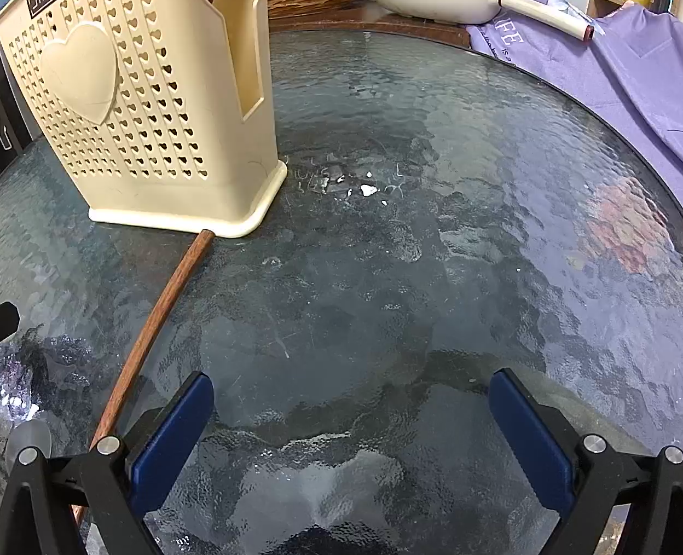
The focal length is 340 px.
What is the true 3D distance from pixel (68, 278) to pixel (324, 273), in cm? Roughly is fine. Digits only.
16
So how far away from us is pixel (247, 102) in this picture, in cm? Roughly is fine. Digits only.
14
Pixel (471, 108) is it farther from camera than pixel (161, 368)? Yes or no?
yes
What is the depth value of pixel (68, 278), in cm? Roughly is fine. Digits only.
15
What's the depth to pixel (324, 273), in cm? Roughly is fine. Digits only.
15
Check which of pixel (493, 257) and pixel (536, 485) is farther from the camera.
pixel (493, 257)
